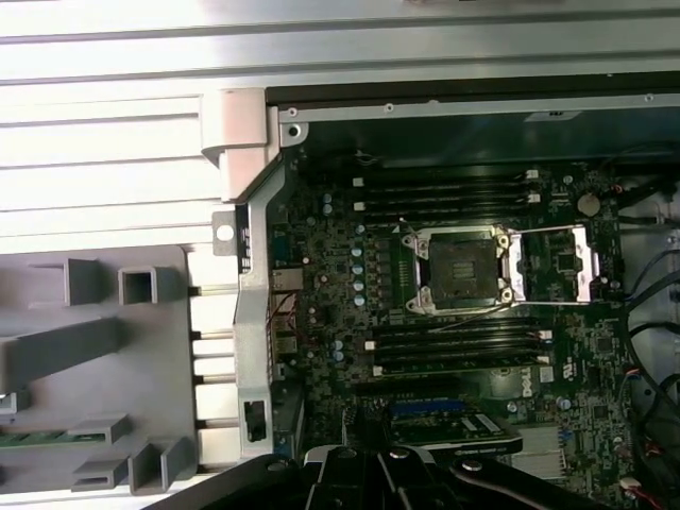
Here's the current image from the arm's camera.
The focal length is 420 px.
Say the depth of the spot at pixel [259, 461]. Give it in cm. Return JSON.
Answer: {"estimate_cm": 10.7}
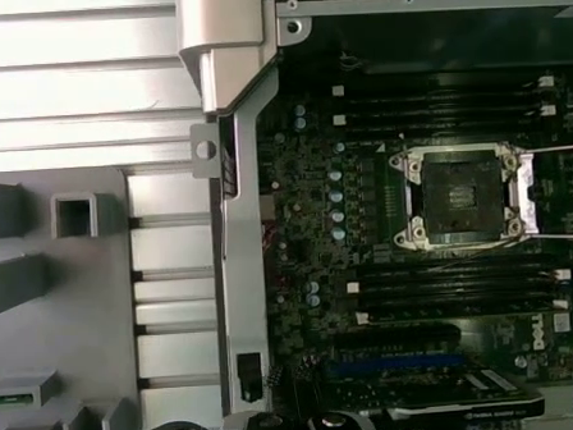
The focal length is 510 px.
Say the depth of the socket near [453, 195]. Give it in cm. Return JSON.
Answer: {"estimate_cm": 36.8}
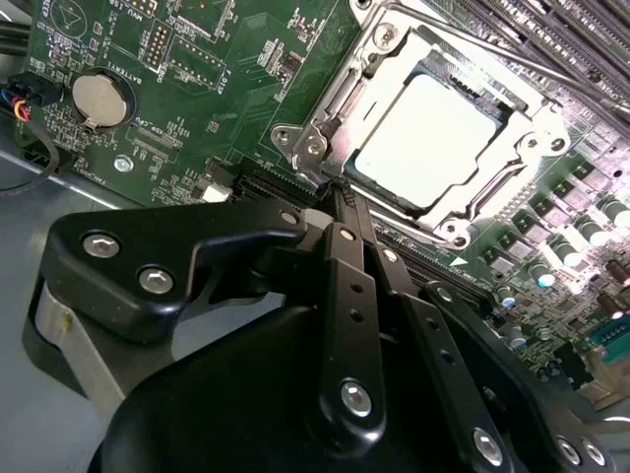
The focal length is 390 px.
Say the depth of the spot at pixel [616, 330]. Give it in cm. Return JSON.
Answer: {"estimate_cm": 20.4}
